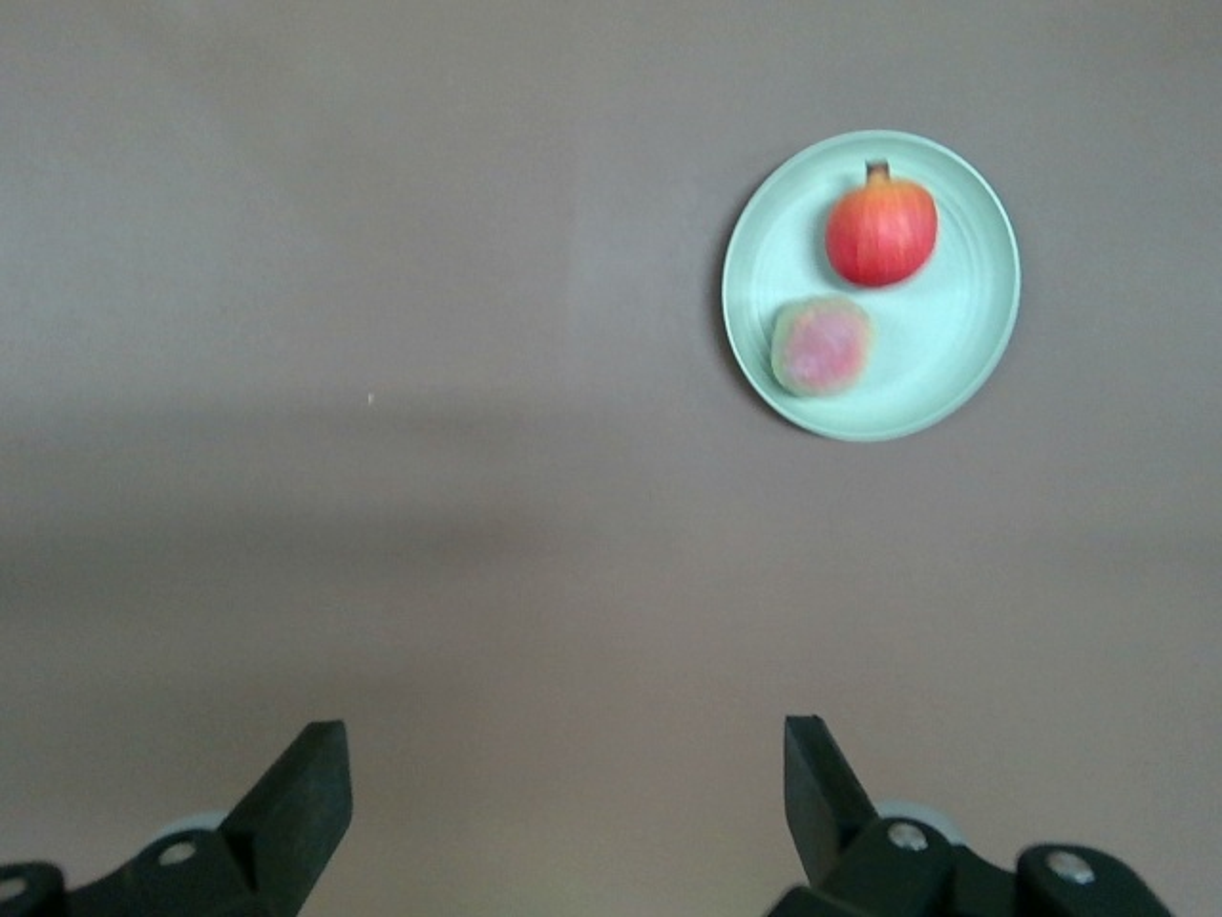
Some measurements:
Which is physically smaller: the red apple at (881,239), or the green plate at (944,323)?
red apple
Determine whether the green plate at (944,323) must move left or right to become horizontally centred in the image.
left
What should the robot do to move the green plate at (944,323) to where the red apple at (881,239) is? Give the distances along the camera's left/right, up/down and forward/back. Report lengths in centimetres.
7.4 to the left, 4.4 up, 6.9 back
